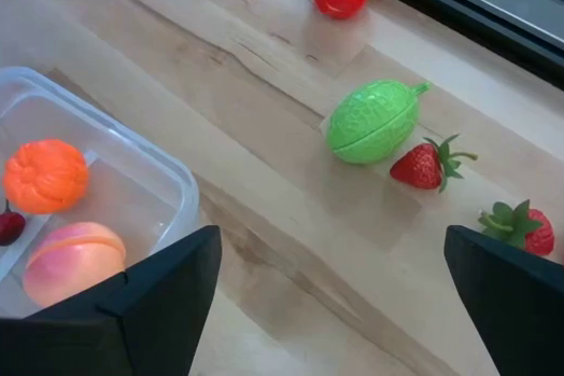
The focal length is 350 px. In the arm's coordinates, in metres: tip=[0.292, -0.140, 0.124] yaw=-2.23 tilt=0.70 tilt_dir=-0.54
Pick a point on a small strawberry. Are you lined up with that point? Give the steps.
Small strawberry: pixel (425, 167)
Going straight down, the gripper lands at: (346, 274)
Error right in the picture ≈ 0.053 m
Error up in the picture ≈ 0.065 m
Picture right, in the arm's axes = (cos(yaw), sin(yaw)) = (cos(-2.23), sin(-2.23)) = (-0.612, -0.790)
Picture up, in the arm's axes = (-sin(yaw), cos(yaw)) = (0.790, -0.612)
Move = error right × picture right + error up × picture up = 0.053 × (-0.612, -0.790) + 0.065 × (0.790, -0.612) = (0.019, -0.082) m
Goal = tip + move = (0.292, -0.140) + (0.019, -0.082) = (0.311, -0.222) m
Distance to move = √(0.019² + (-0.082)²) = 0.084 m
Lined up (within 0.02 m)? 0.084 ≥ 0.02, so no
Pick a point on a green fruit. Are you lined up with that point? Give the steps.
Green fruit: pixel (375, 113)
Going straight down, the gripper lands at: (346, 274)
Error right in the picture ≈ 0.021 m
Error up in the picture ≈ 0.097 m
Picture right, in the arm's axes = (cos(yaw), sin(yaw)) = (cos(-2.23), sin(-2.23)) = (-0.612, -0.790)
Picture up, in the arm's axes = (-sin(yaw), cos(yaw)) = (0.790, -0.612)
Move = error right × picture right + error up × picture up = 0.021 × (-0.612, -0.790) + 0.097 × (0.790, -0.612) = (0.064, -0.076) m
Goal = tip + move = (0.292, -0.140) + (0.064, -0.076) = (0.356, -0.216) m
Distance to move = √(0.064² + (-0.076)²) = 0.099 m
Lined up (within 0.02 m)? 0.099 ≥ 0.02, so no
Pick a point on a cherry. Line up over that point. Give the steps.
Cherry: pixel (2, 230)
Going straight down, the gripper lands at: (346, 274)
Error right in the picture ≈ -0.238 m
Error up in the picture ≈ 0.028 m
Picture right, in the arm's axes = (cos(yaw), sin(yaw)) = (cos(-2.23), sin(-2.23)) = (-0.612, -0.790)
Picture up, in the arm's axes = (-sin(yaw), cos(yaw)) = (0.790, -0.612)
Move = error right × picture right + error up × picture up = -0.238 × (-0.612, -0.790) + 0.028 × (0.790, -0.612) = (0.168, 0.171) m
Goal = tip + move = (0.292, -0.140) + (0.168, 0.171) = (0.460, 0.031) m
Distance to move = √(0.168² + 0.171²) = 0.240 m
Lined up already (within 0.02 m)? 0.240 ≥ 0.02, so no
